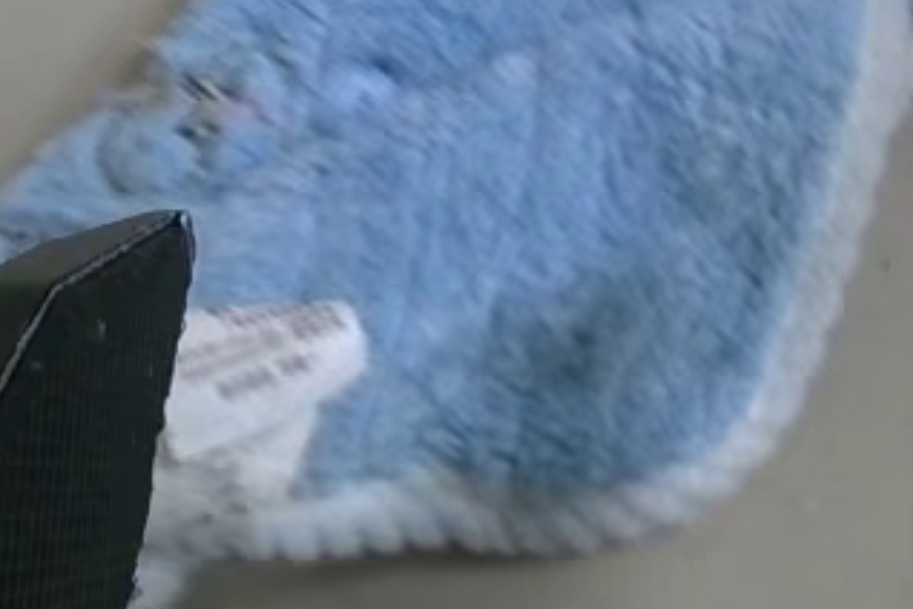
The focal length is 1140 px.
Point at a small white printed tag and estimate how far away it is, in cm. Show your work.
Position in the image: (256, 363)
Opposite edges: (260, 305), (267, 434)
Size in the image = √((267 - 260)² + (434 - 305)²) = 129 px
Actual size ≈ 1.6 cm
Distance = focal length × actual size / size in the image = 1140 × 1.6 / 129 = 14.1 cm
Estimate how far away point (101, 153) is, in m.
0.155
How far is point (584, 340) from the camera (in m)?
0.146
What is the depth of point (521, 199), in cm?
15.1
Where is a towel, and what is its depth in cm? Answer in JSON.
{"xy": [523, 116], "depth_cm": 15.7}
